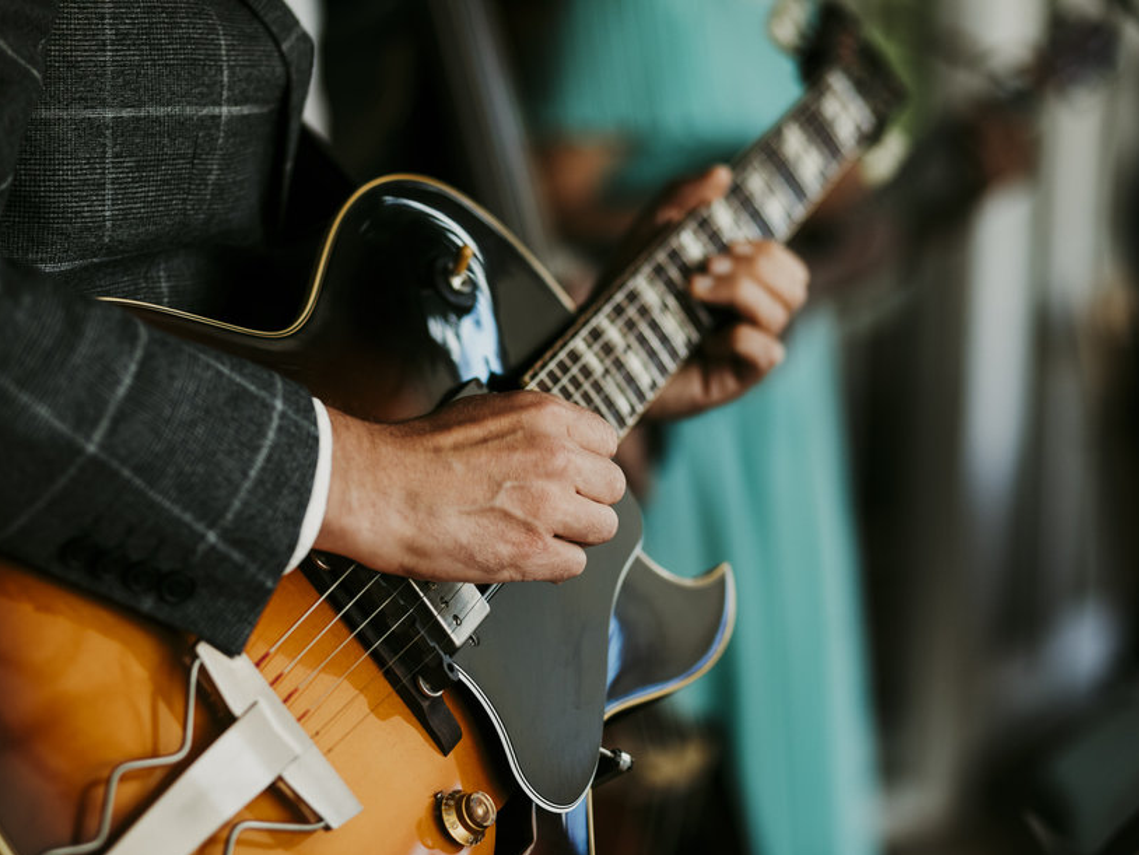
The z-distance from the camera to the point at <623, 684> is 29 inches.
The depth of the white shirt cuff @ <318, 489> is 24 inches.
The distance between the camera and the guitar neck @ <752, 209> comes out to 36 inches.
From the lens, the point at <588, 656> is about 28 inches away.
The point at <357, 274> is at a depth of 28 inches.
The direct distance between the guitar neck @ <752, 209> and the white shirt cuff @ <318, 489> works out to 17 inches.
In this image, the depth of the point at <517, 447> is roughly 25 inches.
